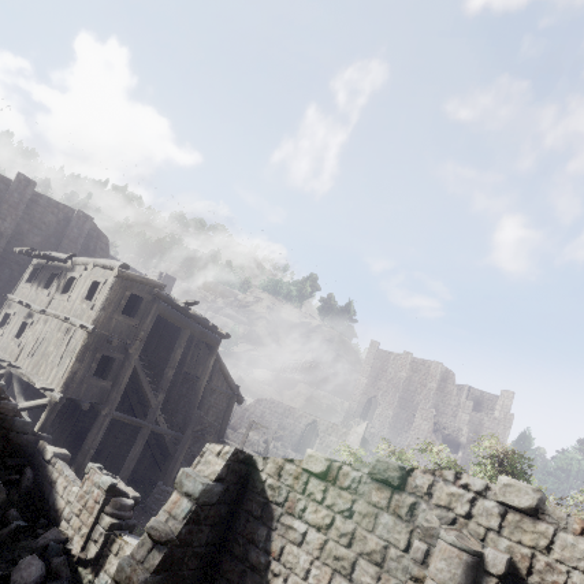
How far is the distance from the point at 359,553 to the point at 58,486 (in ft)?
34.1

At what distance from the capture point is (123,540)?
11039mm

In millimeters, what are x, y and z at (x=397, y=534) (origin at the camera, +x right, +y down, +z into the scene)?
(1894, 4471, 8058)

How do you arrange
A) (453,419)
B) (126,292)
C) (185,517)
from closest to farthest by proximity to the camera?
(185,517) < (126,292) < (453,419)

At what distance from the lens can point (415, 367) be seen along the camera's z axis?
66.5 meters

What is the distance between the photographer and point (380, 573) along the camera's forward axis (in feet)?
25.9

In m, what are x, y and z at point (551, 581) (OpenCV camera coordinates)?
(3.85, 4.38, 6.83)

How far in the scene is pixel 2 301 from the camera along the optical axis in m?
27.2

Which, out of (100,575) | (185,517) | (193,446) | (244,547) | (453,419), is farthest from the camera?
(453,419)

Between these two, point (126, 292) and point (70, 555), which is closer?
point (70, 555)

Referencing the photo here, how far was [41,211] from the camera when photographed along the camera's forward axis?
1130 inches

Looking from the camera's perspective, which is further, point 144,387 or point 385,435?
point 385,435

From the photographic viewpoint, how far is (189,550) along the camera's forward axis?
8821 millimetres

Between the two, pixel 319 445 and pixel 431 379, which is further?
pixel 431 379

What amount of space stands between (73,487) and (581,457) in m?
79.5

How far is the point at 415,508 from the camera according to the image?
26.6 feet

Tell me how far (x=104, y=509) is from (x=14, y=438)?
5.27 m

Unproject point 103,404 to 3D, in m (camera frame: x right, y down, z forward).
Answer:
(-7.96, 4.78, 17.38)

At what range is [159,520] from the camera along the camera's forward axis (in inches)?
342

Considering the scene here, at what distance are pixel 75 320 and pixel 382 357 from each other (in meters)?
56.4

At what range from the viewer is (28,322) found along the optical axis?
19.5 m

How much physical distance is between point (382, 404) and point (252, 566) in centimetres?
5917

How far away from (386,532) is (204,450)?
4168mm
